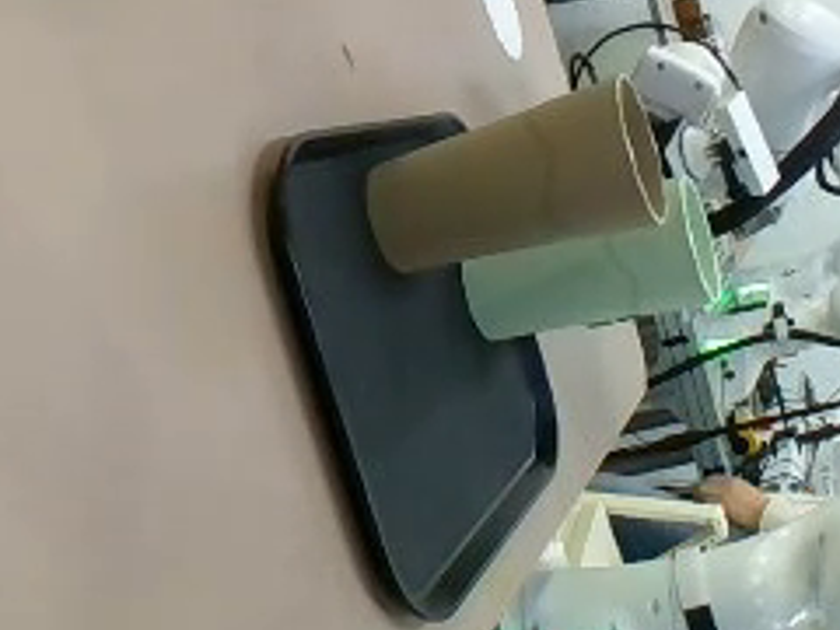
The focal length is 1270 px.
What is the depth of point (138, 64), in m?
0.517
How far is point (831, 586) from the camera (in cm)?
110.8
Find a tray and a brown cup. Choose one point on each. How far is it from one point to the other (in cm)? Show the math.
Tray: pixel (439, 425), depth ~ 73.4 cm
Brown cup: pixel (565, 169), depth ~ 66.9 cm
Difference in the image plane ~ 15.7 cm
Depth difference = 73.4 - 66.9 = 6.5 cm
Total distance = sqrt(difference in the image plane**2 + depth difference**2) = sqrt(15.7**2 + 6.5**2) = 17.0 cm
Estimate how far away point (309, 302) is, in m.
0.594
